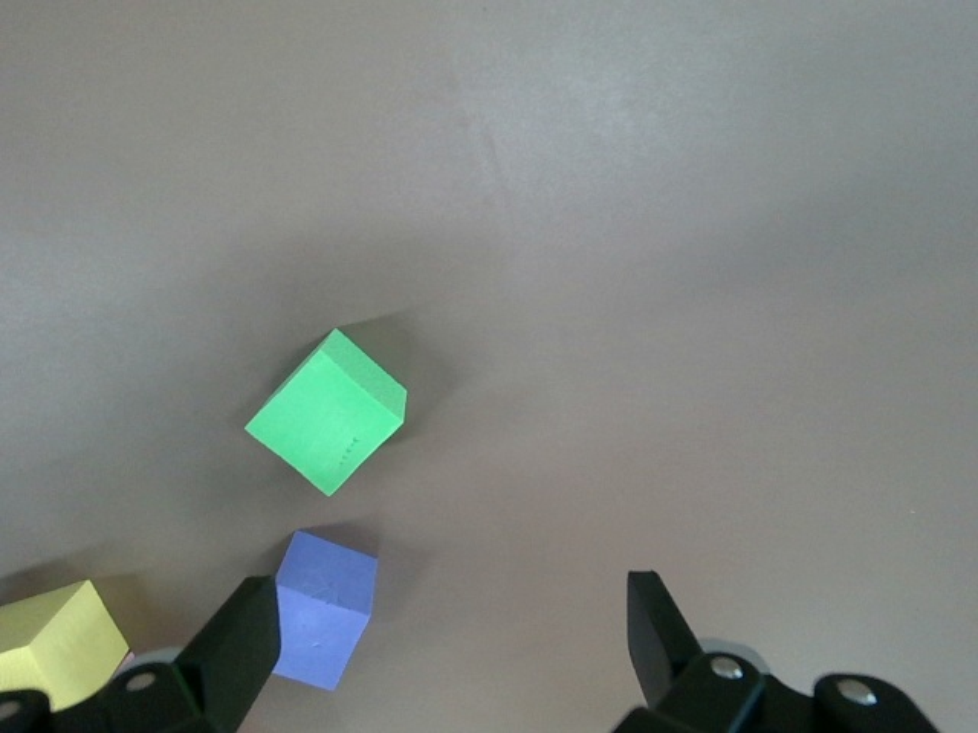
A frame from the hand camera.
How much reach is still needed along the approach axis to get level with the matte purple foam cube seen at (324, 579)? Give it in millimetres.
=> 192 mm.
You're trying to reach the matte purple foam cube seen at (324, 579). Move left or right?
=> Left.
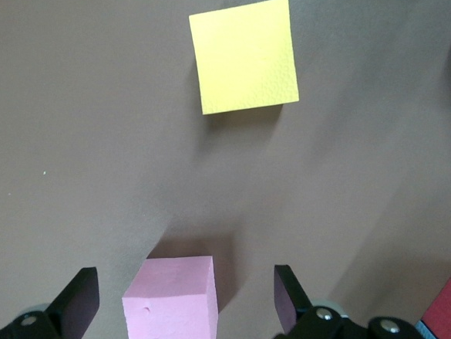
How much reach is still needed along the approach axis to get level with the pink block seen at (170, 307)? Give it in millimetres.
=> 46 mm.
You're trying to reach the pink block seen at (170, 307). Move left or right?
=> Left.
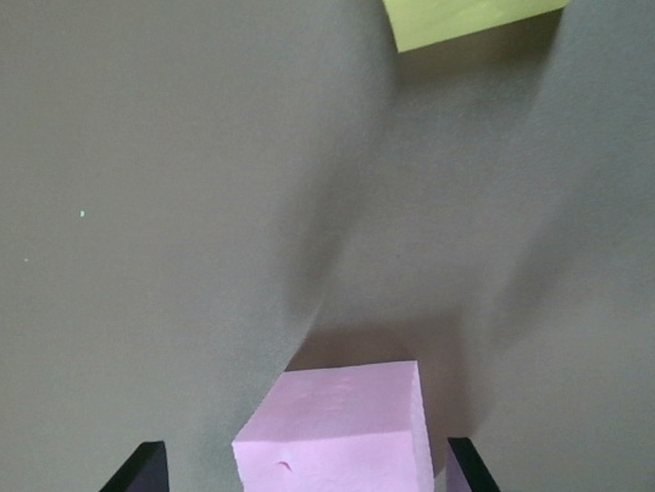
You're trying to reach the yellow block seen at (428, 11). Move left or right?
=> Right.
